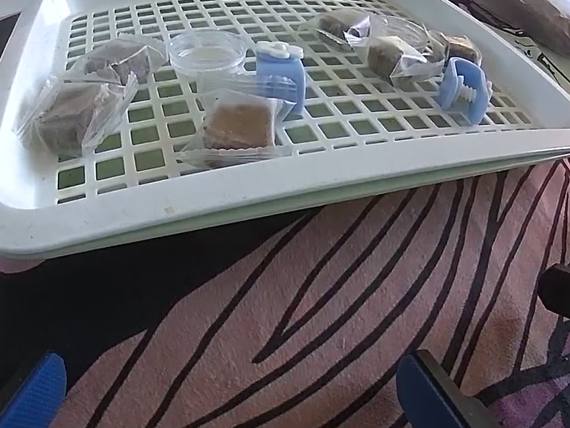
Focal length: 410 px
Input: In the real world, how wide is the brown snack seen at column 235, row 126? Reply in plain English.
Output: The real width of the brown snack seen at column 235, row 126 is roughly 24 mm.
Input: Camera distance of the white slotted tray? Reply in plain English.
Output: From the lens, the white slotted tray is about 142 mm away.
